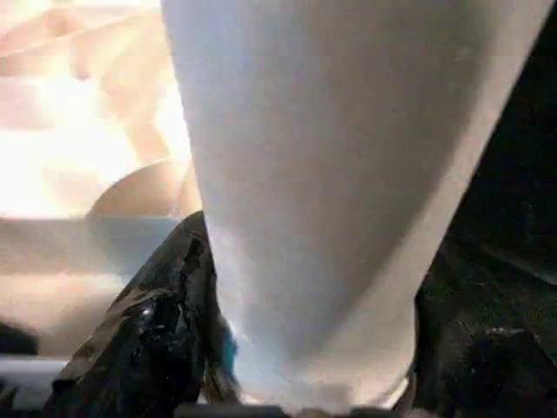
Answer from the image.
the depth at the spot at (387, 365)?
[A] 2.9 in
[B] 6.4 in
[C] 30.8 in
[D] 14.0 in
[A] 2.9 in

